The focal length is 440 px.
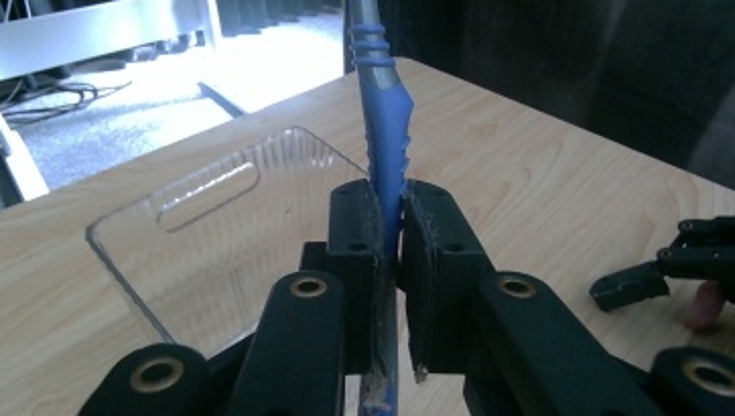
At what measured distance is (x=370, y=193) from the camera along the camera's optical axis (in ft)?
0.322

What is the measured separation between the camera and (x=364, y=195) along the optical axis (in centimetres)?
9.7

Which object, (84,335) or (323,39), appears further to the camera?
(323,39)

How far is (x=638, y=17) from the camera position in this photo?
109.2cm

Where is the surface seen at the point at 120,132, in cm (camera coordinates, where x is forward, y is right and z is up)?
(143.6, -83.1, 25.3)

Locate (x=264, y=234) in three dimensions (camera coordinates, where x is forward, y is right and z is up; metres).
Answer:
(0.240, -0.056, -0.014)

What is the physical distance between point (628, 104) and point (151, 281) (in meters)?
1.319

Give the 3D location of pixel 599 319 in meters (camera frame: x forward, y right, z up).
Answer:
(0.284, 0.146, -0.070)

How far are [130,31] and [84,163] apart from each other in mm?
464

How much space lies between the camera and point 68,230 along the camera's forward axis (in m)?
0.316

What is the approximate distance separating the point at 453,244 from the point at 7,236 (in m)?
0.362

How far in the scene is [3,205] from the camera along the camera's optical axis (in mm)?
1138

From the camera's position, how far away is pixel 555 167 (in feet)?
1.340

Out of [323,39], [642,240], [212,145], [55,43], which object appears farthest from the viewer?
[323,39]

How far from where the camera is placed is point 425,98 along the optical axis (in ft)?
1.637

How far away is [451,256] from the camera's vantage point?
0.251 feet

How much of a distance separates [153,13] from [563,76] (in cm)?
131.1

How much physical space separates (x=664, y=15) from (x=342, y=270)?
1.282 meters

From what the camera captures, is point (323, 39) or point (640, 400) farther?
point (323, 39)

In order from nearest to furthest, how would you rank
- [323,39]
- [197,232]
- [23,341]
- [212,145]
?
[197,232], [23,341], [212,145], [323,39]

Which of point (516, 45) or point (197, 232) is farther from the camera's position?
point (516, 45)

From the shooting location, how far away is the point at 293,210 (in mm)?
246

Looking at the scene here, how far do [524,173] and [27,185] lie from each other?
132.2cm
